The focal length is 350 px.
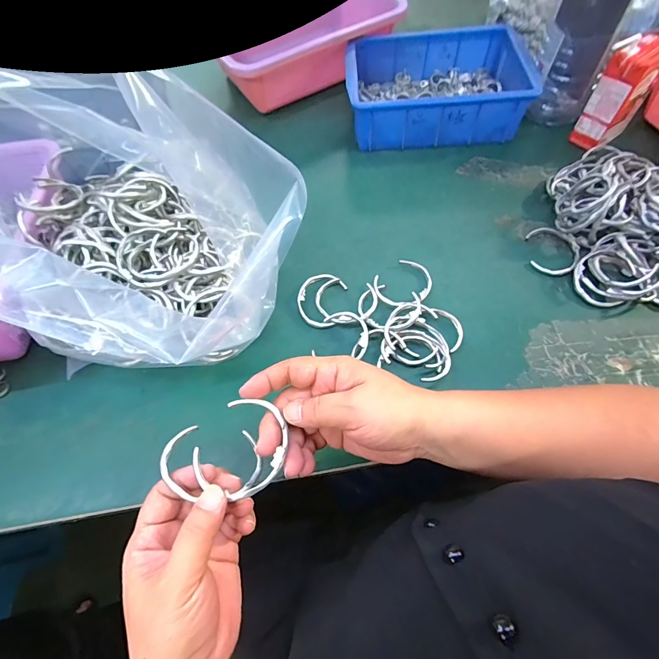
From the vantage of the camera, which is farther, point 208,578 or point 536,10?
point 536,10

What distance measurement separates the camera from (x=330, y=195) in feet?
1.591

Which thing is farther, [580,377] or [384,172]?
[384,172]

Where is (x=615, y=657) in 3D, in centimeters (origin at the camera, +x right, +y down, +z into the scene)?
(10.4, 11.9, 12.8)

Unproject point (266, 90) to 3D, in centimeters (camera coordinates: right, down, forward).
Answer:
(-9.5, -36.3, 53.5)

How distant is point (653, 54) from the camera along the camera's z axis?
38.4cm

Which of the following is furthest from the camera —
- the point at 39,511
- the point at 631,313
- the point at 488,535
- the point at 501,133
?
the point at 501,133

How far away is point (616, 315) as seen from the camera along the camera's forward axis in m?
0.364

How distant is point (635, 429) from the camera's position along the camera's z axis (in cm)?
23.7

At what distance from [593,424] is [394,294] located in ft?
0.699

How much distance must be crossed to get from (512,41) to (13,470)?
2.517 feet

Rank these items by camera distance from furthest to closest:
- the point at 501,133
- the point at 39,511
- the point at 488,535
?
the point at 501,133
the point at 39,511
the point at 488,535

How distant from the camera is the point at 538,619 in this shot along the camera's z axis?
145 mm

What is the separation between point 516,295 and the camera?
38.2 cm

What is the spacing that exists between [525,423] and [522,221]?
0.291m

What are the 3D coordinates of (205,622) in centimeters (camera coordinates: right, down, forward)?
(-6.9, 16.3, 19.6)

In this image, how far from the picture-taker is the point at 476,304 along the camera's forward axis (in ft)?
1.245

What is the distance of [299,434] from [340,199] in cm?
34.1

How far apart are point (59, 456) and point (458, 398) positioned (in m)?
0.365

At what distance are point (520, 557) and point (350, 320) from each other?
0.242 meters

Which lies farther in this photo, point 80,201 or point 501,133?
point 501,133

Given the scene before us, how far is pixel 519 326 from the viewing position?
0.366 metres

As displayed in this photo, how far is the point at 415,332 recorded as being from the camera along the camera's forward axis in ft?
1.182
